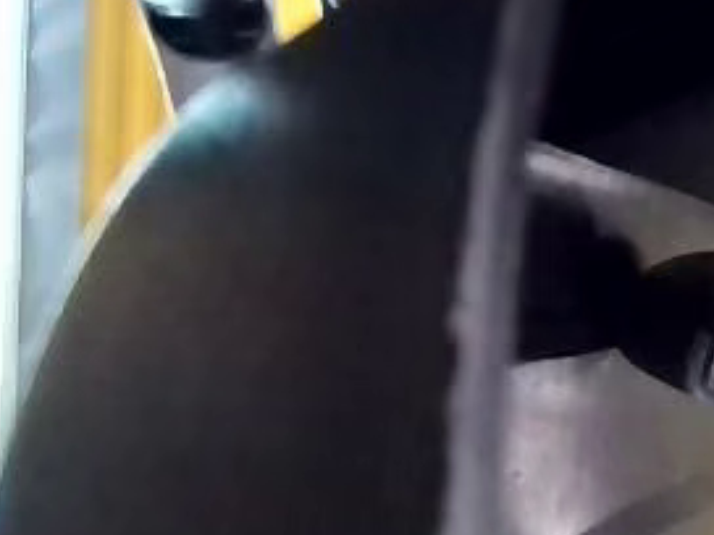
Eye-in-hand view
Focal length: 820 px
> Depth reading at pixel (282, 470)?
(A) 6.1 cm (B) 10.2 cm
(A) 6.1 cm
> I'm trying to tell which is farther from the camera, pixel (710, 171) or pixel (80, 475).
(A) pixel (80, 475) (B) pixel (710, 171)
(B) pixel (710, 171)
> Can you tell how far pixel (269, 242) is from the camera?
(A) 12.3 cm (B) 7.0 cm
(B) 7.0 cm
